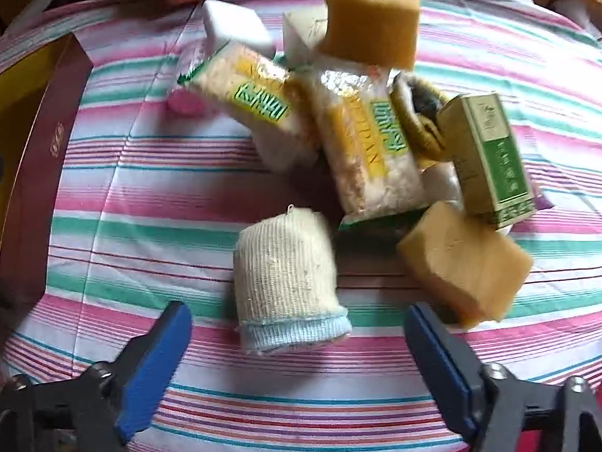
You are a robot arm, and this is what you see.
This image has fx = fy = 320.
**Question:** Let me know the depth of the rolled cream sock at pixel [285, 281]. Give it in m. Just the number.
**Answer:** 0.151

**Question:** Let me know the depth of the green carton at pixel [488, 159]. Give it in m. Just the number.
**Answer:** 0.139

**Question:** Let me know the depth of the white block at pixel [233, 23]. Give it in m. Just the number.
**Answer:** 0.245

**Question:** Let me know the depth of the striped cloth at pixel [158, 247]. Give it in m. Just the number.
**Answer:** 0.204

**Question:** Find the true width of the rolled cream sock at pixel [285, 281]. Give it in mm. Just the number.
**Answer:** 55

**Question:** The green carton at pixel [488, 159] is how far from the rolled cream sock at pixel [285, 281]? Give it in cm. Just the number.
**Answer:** 11.9

